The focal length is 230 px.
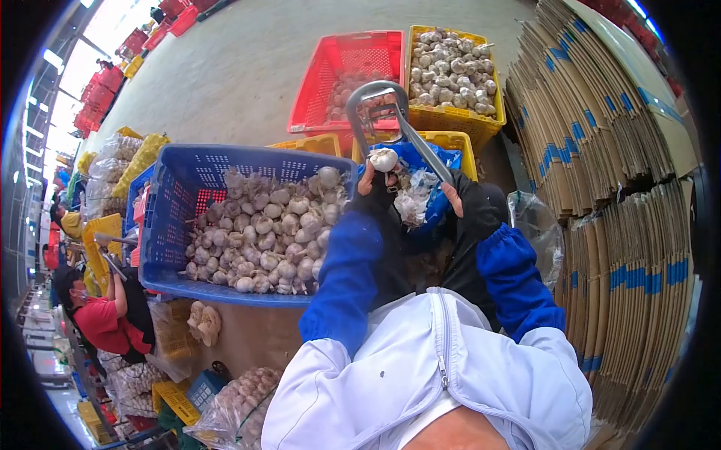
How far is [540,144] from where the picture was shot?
59.1 cm

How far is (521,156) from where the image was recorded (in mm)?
753

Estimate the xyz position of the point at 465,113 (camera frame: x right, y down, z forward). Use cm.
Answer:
(38.4, -38.8, 68.2)

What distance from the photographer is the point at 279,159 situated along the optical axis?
619mm

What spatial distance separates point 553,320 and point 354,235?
38.7 centimetres

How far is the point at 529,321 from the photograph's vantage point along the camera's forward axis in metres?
0.267

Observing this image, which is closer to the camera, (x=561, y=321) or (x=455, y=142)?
(x=561, y=321)

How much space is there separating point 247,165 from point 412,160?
50.5 centimetres

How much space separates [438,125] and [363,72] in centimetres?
54.2

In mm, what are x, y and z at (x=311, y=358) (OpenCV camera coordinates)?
(-58, 176, 258)

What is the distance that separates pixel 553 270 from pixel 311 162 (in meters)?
0.709

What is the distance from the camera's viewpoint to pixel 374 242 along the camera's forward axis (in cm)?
41.2

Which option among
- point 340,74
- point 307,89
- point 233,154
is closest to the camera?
point 233,154

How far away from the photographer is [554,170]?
0.530 metres

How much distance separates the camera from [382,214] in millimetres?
434

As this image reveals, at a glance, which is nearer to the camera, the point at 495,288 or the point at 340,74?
the point at 495,288

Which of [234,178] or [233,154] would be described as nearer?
[233,154]

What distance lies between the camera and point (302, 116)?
84.4cm

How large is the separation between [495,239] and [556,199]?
1.631 ft

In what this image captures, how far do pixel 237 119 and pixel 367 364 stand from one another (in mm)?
1547

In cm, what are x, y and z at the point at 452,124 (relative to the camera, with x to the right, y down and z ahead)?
(38.0, -39.3, 79.8)

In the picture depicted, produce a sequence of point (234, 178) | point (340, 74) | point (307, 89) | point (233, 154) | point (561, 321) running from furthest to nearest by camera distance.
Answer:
point (340, 74)
point (307, 89)
point (234, 178)
point (233, 154)
point (561, 321)

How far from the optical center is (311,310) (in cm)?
35.4
